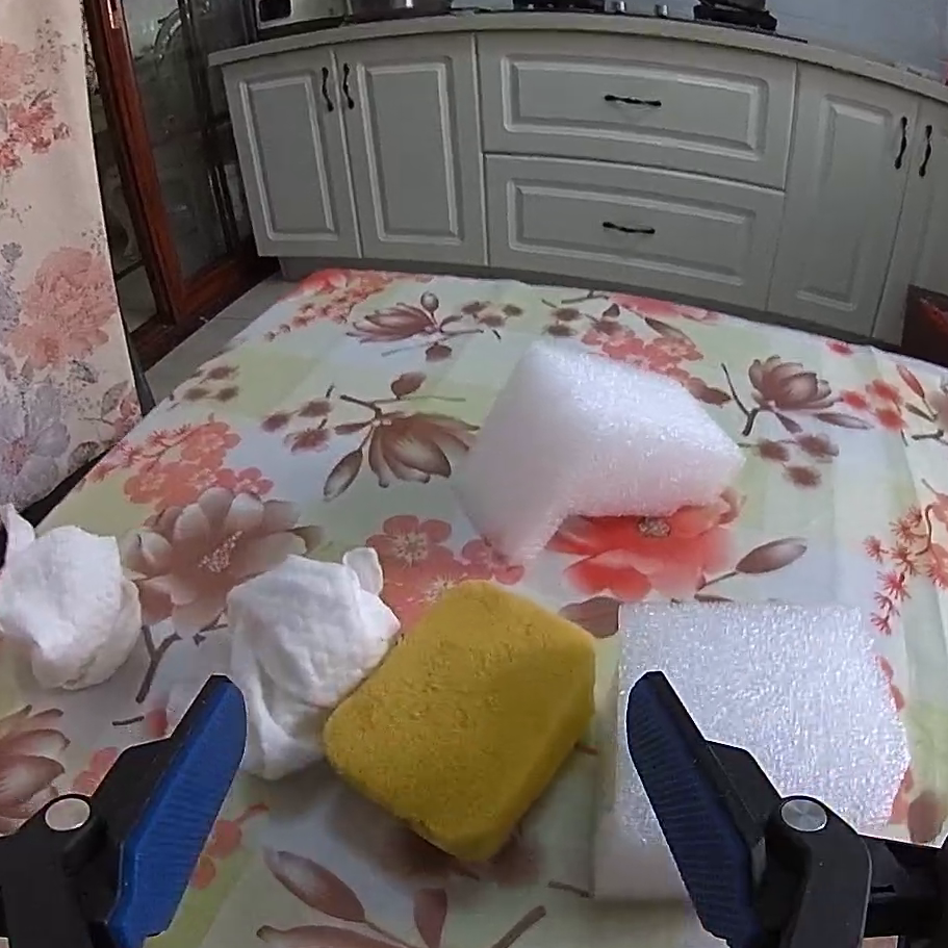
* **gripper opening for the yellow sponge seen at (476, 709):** 52 mm.
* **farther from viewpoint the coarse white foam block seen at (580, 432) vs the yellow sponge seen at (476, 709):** The coarse white foam block.
